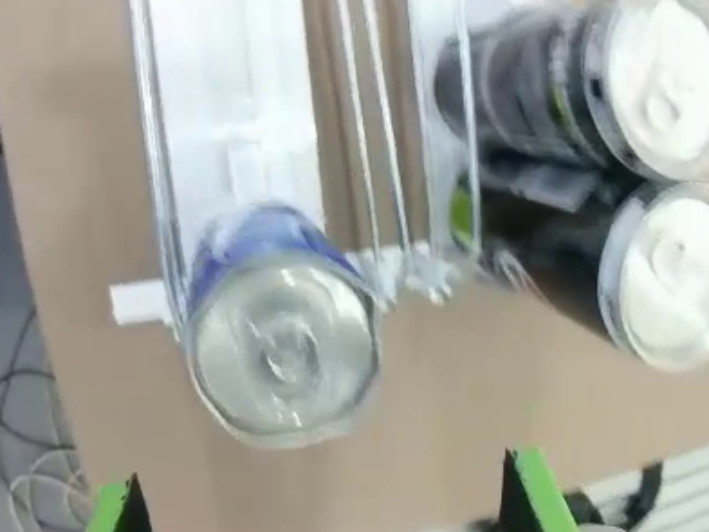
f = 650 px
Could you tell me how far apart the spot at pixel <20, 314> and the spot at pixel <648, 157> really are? about 48.4 inches
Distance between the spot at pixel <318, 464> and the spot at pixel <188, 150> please about 6.7 inches
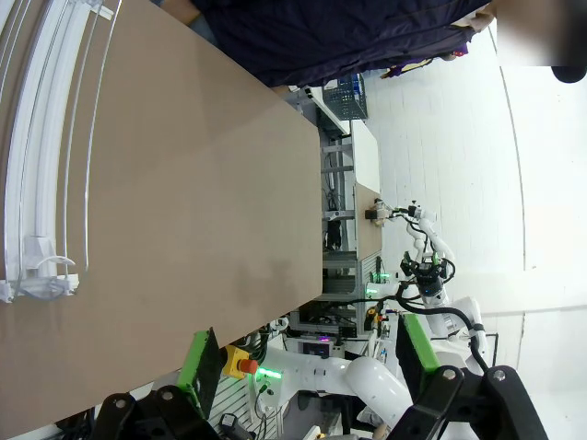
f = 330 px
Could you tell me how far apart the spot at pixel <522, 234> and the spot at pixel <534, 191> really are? about 24.5 inches
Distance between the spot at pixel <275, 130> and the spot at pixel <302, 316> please about 106.6 inches
